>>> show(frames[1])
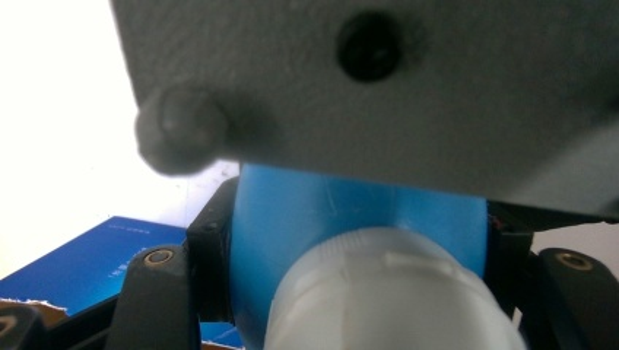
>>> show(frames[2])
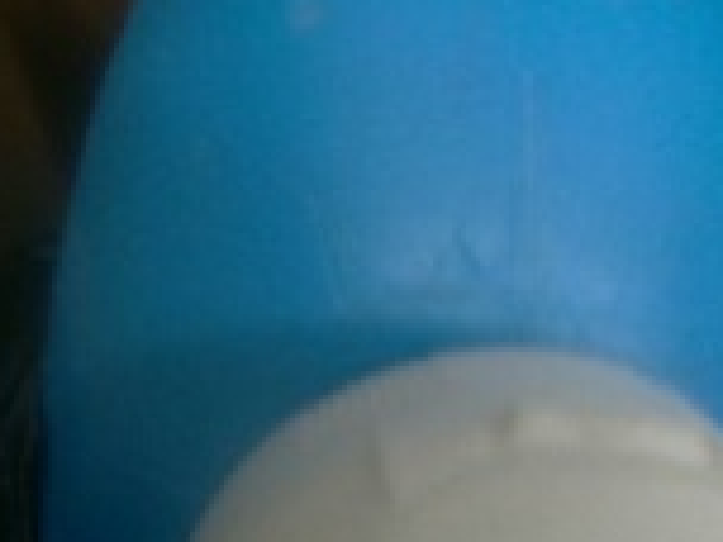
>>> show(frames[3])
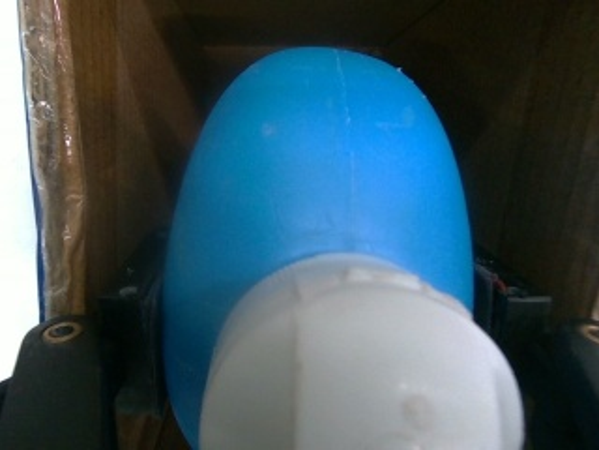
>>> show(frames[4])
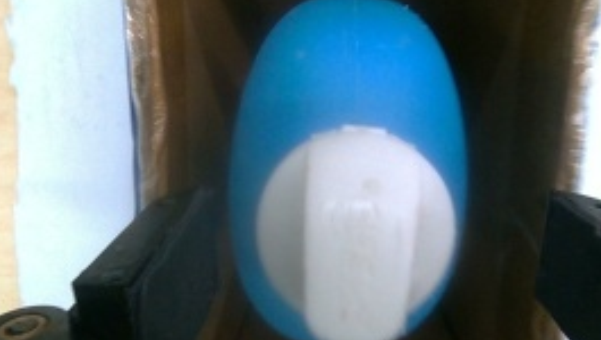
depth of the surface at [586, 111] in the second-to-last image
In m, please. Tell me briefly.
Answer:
Somewhere near 0.080 m.
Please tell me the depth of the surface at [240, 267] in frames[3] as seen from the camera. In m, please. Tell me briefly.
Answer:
About 0.066 m.
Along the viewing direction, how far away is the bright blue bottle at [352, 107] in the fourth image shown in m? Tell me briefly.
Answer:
Roughly 0.095 m.
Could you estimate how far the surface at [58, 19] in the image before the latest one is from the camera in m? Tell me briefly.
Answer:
0.059 m, roughly.
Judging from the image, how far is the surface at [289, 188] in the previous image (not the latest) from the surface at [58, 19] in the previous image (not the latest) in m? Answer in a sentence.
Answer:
It comes to 0.044 m.
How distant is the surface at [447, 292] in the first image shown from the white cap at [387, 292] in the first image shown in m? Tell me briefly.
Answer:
Estimated: 0.009 m.
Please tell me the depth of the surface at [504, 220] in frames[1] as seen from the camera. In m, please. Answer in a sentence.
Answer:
The camera is 0.080 m from the surface at [504, 220] in frames[1].
